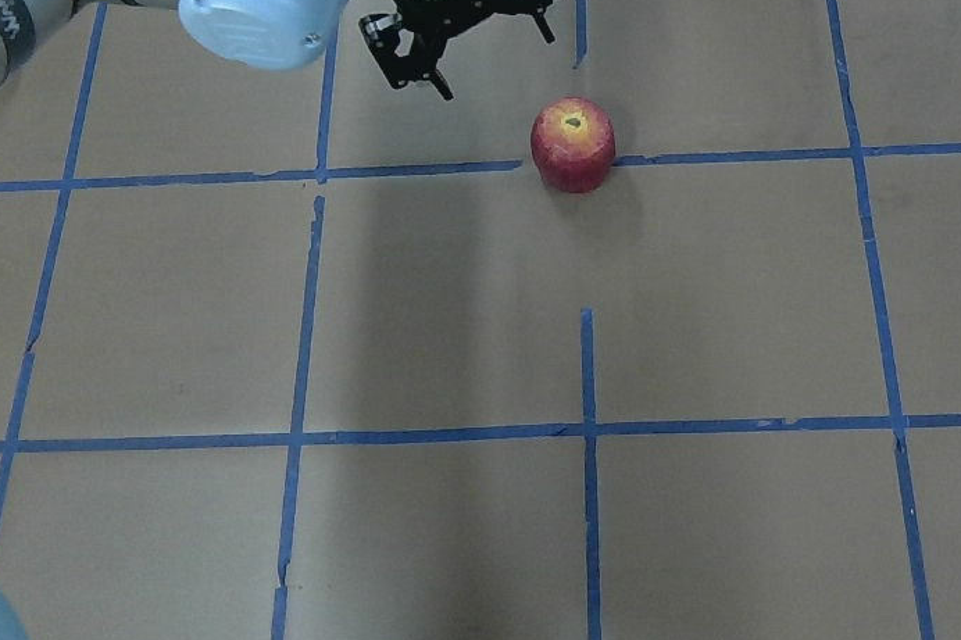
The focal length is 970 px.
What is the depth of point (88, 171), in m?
0.91
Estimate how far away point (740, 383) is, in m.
0.79
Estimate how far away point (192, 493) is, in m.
0.78
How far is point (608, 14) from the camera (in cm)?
94.7
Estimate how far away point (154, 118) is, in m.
0.93
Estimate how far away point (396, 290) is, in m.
0.84
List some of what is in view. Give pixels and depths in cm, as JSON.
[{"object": "red yellow apple", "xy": [572, 138], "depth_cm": 83.1}]
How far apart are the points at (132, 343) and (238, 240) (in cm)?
12.2
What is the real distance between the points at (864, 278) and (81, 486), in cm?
67.1
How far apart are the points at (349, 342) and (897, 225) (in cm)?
48.4
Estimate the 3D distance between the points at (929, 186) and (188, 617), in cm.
70.5
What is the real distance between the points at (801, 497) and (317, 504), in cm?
38.2
